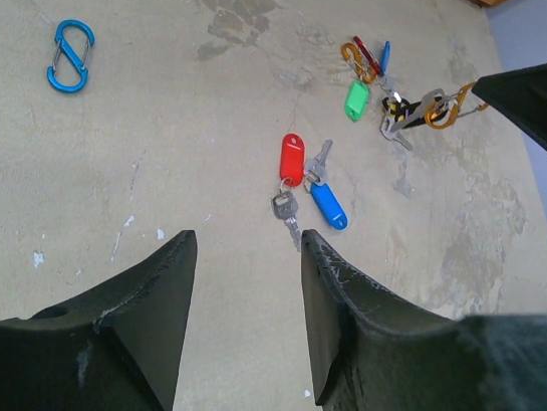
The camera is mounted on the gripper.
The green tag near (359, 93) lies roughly 299 mm from the fingertips.
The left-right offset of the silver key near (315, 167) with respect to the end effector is 50 mm right.
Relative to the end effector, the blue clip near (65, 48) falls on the left.
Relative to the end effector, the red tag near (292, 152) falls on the right.
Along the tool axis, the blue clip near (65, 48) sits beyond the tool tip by 143 mm.
